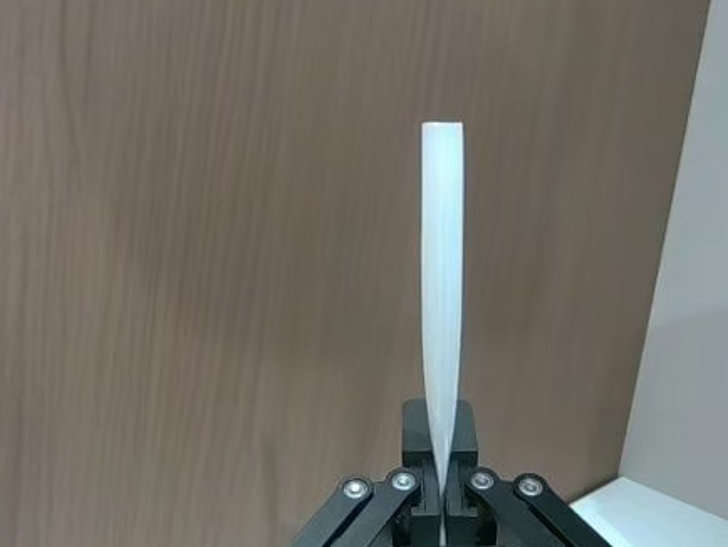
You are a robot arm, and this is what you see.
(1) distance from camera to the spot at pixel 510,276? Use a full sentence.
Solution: Along the camera's viewing axis, the spot at pixel 510,276 is 17.9 inches out.
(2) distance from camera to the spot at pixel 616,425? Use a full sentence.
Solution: Along the camera's viewing axis, the spot at pixel 616,425 is 26.2 inches out.
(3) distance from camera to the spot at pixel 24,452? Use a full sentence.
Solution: Along the camera's viewing axis, the spot at pixel 24,452 is 10.2 inches out.
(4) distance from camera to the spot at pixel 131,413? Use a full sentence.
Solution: Along the camera's viewing axis, the spot at pixel 131,413 is 11.2 inches out.
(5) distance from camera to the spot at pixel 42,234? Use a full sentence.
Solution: Along the camera's viewing axis, the spot at pixel 42,234 is 9.6 inches out.
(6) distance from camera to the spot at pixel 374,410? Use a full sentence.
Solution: Along the camera's viewing axis, the spot at pixel 374,410 is 15.5 inches out.
